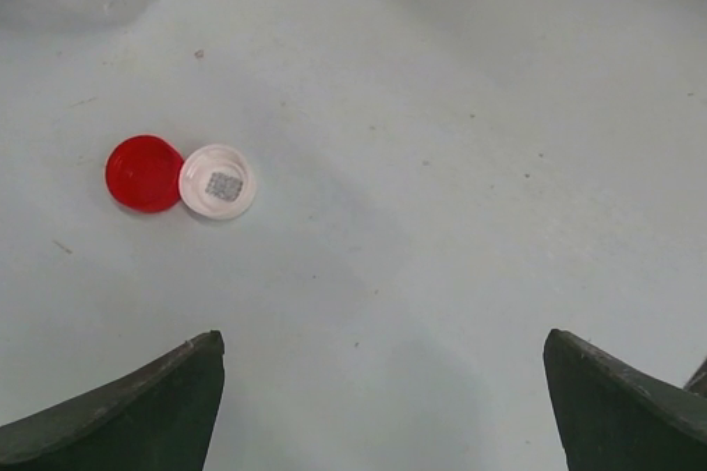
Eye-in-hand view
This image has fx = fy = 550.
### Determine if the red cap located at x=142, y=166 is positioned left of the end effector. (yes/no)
yes

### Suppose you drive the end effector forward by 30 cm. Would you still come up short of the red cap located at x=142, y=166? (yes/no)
no

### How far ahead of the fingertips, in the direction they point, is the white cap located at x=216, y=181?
0.101 m

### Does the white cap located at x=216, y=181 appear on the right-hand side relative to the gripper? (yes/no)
no

